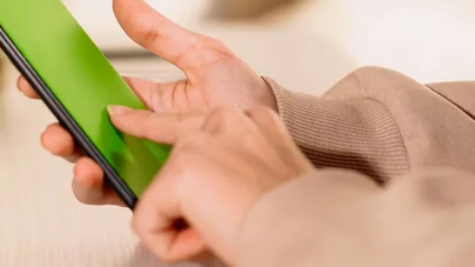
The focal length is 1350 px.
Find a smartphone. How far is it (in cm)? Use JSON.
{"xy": [62, 69], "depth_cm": 68.9}
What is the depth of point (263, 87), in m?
0.762
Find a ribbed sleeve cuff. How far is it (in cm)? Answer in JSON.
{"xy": [343, 133], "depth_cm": 74.5}
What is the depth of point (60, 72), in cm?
68.5
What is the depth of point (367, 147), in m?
0.743
